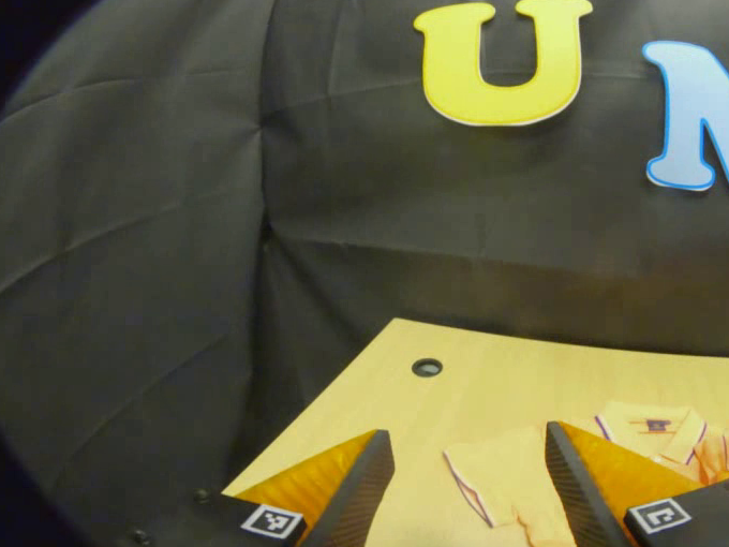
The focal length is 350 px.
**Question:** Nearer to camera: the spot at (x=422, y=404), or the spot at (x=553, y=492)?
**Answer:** the spot at (x=553, y=492)

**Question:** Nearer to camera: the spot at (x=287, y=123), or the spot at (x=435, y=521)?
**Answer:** the spot at (x=435, y=521)

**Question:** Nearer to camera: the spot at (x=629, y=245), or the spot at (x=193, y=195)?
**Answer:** the spot at (x=629, y=245)

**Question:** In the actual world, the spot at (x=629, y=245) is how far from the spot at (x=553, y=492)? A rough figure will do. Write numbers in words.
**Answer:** nineteen inches

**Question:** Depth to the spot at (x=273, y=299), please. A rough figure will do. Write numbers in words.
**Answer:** forty-two inches

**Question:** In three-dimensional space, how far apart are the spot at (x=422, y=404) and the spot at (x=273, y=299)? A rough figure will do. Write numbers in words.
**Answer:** twenty-six inches

